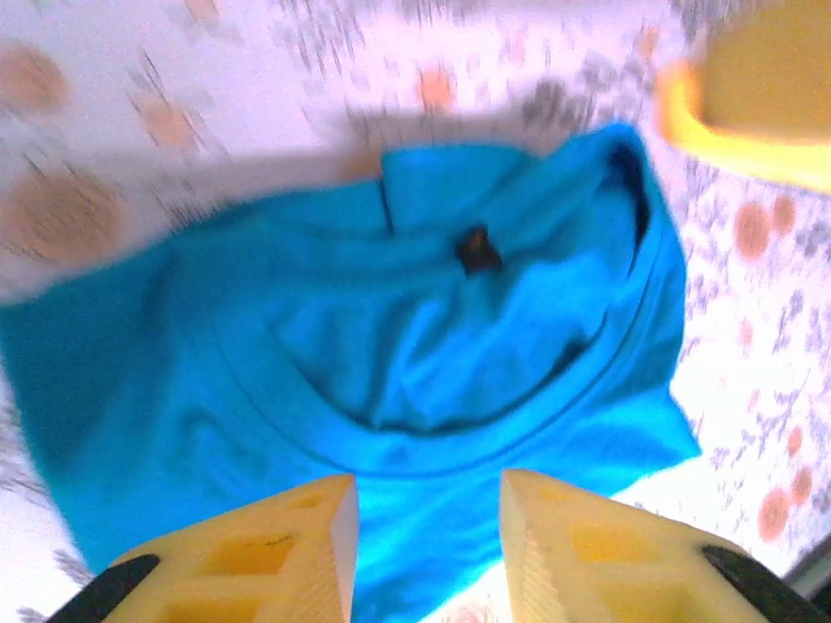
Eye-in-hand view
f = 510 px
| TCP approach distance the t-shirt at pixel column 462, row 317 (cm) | 8 |
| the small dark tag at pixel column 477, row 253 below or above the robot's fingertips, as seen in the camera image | above |
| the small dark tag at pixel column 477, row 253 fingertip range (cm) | 10 |
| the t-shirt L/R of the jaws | right |
